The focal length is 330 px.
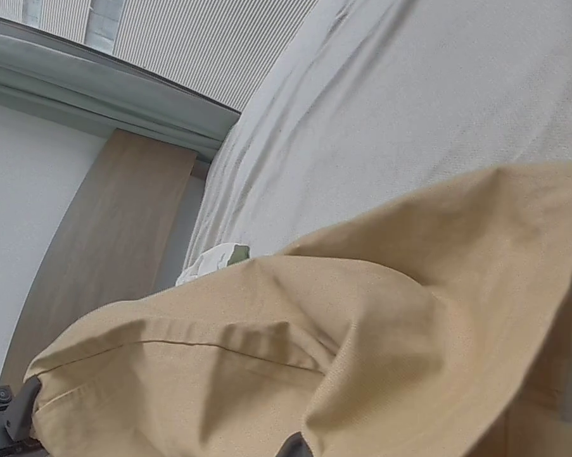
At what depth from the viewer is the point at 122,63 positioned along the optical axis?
124.2cm

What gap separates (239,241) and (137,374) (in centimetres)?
44.3

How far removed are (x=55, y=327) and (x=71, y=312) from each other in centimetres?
7.1

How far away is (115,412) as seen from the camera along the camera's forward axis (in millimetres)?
196

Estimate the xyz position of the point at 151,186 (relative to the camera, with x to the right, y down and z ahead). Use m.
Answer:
(-0.545, -0.175, 1.296)

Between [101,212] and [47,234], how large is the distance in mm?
213

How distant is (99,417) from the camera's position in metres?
0.198

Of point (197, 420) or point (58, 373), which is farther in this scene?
point (58, 373)

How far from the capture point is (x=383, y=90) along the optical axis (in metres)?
0.309

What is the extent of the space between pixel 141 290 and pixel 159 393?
3.285 ft

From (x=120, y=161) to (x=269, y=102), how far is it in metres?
0.791

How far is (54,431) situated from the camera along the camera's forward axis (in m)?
0.201

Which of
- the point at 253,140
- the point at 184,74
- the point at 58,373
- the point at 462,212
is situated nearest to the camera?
the point at 462,212

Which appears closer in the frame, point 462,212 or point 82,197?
point 462,212

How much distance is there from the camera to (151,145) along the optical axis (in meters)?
1.403

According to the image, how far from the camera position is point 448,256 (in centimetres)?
12.8

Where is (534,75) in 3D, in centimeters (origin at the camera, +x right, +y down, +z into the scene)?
(13.8, -9.2, 14.9)

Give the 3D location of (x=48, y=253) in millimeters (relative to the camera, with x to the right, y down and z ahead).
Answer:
(-807, 67, 988)

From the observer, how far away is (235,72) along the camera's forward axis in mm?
1281

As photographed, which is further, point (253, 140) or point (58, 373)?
point (253, 140)

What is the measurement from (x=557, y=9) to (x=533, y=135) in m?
0.094

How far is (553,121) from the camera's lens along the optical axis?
13.2cm

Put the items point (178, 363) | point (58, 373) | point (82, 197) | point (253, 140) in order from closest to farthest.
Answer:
point (178, 363) < point (58, 373) < point (253, 140) < point (82, 197)
